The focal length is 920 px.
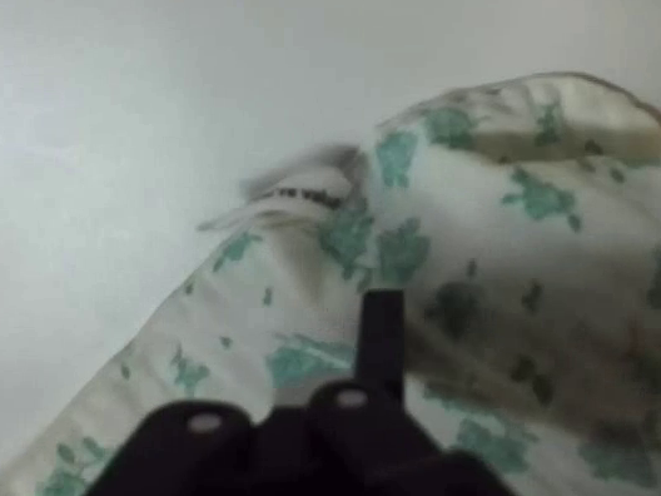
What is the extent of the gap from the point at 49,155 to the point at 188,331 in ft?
0.149

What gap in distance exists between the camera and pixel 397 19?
0.186 meters

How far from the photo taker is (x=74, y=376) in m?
0.204

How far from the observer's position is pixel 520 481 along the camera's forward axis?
17.2cm

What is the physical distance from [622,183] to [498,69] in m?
0.043

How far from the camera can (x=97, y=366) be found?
0.203 meters

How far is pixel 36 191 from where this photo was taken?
194 millimetres

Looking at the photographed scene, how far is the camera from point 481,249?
162 mm

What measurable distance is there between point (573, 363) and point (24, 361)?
0.116 metres

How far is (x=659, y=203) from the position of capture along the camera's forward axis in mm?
156

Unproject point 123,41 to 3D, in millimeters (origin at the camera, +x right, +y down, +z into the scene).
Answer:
(-41, -41, 188)

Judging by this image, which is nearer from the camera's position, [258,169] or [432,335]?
[432,335]

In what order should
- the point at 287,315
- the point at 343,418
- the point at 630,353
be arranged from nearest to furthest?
the point at 343,418 → the point at 630,353 → the point at 287,315

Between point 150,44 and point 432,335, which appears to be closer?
point 432,335

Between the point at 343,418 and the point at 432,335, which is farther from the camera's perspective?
the point at 432,335

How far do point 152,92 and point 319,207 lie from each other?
0.041 m

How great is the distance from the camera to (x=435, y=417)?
170 millimetres

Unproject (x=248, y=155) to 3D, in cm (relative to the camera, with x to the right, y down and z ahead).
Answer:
(-1.7, -1.9, 19.2)

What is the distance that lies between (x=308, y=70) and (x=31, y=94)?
5.6 cm

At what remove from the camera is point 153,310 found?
0.200 meters

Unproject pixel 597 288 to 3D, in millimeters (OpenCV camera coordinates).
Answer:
(47, 7, 157)

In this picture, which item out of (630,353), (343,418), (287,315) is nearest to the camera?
(343,418)

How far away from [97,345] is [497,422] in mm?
88
